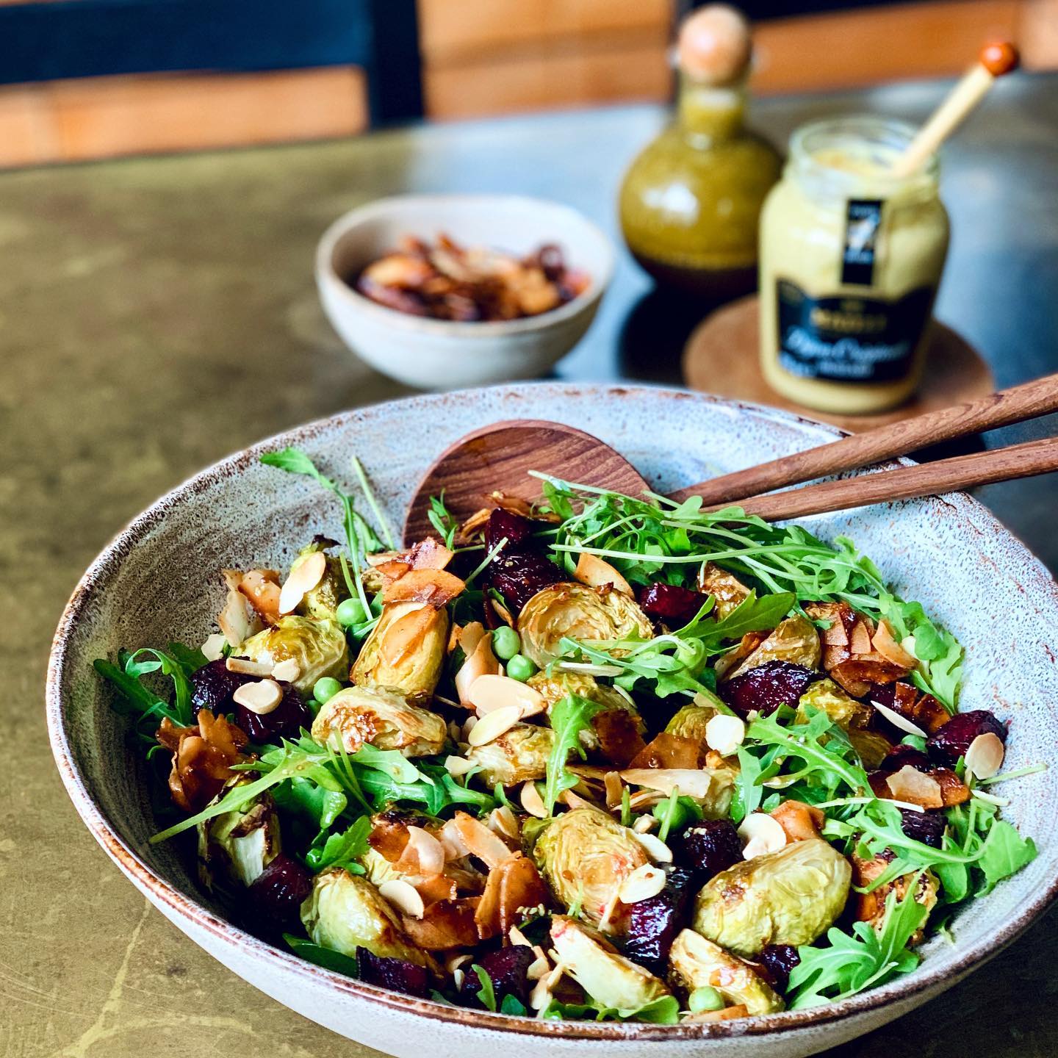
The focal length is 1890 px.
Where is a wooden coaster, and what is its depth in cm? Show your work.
Location: (743, 375)
Endpoints: (683, 355), (995, 386)
Apparent size = √((995 - 683)² + (386 - 355)²) = 314 px
True size ≈ 10.6 cm
Depth = focal length × true size / apparent size = 1890 × 10.6 / 314 = 63.8 cm
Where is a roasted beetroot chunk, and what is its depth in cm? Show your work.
Location: (659, 920)
Endpoints: (637, 962), (687, 870)
Apparent size = √((687 - 637)² + (962 - 870)²) = 105 px
True size ≈ 2.4 cm
Depth = focal length × true size / apparent size = 1890 × 2.4 / 105 = 43.2 cm
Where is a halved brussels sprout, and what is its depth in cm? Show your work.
Location: (774, 897)
Endpoints: (695, 927), (850, 870)
Apparent size = √((850 - 695)² + (927 - 870)²) = 165 px
True size ≈ 3.7 cm
Depth = focal length × true size / apparent size = 1890 × 3.7 / 165 = 42.4 cm
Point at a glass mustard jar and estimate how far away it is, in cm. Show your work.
Location: (850, 267)
Endpoints: (839, 411), (860, 119)
Apparent size = √((860 - 839)² + (411 - 119)²) = 293 px
True size ≈ 9.3 cm
Depth = focal length × true size / apparent size = 1890 × 9.3 / 293 = 60.0 cm
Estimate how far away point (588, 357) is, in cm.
66.6
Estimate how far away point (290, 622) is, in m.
0.489
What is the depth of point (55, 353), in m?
0.672
